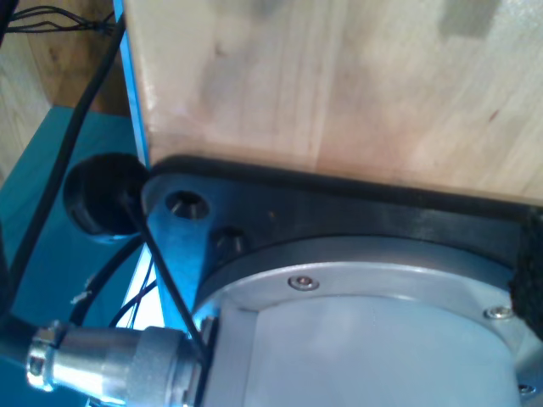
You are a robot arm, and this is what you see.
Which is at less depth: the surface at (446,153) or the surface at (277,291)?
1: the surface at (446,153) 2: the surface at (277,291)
1
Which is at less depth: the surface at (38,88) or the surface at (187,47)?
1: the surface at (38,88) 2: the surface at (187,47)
2
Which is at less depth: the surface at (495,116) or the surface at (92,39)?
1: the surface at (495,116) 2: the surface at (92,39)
1
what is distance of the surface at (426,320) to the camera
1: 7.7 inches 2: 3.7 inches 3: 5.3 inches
3
